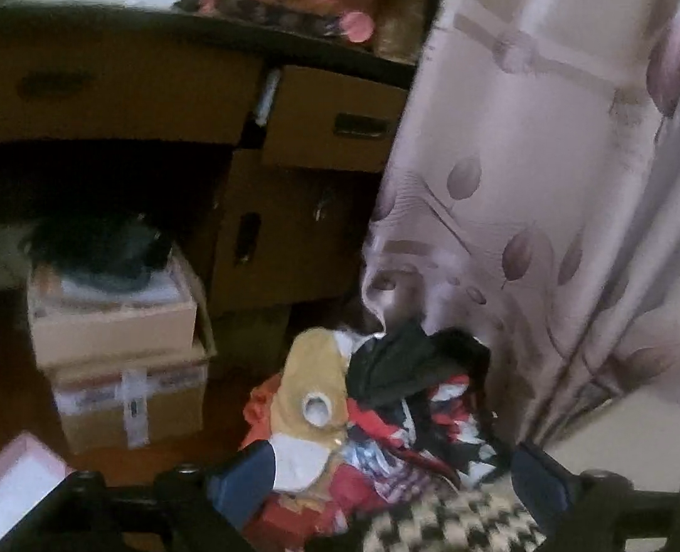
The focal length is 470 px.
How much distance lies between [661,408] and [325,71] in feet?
1.988

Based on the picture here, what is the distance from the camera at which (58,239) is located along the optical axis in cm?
74.3

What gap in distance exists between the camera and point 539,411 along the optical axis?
60.0cm

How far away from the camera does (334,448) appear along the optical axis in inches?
27.05

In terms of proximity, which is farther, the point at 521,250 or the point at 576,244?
the point at 521,250

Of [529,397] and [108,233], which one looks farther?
[108,233]

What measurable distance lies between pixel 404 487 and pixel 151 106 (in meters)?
0.652

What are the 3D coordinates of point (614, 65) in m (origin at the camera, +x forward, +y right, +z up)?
(0.489, 0.345, 0.290)

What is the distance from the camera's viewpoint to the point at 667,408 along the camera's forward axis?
46.1 cm

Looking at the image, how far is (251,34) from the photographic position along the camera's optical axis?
1.716 feet

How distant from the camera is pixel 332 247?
77.6cm

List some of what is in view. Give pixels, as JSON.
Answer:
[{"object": "pink box", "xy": [2, 502]}]

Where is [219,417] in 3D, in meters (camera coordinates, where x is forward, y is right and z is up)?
(0.893, -0.248, -0.280)

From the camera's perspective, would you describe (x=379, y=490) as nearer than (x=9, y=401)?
Yes

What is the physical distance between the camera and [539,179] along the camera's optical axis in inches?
24.50

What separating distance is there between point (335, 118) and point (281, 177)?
0.387 feet

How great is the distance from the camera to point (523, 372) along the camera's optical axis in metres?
0.633

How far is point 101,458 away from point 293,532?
15.77 inches
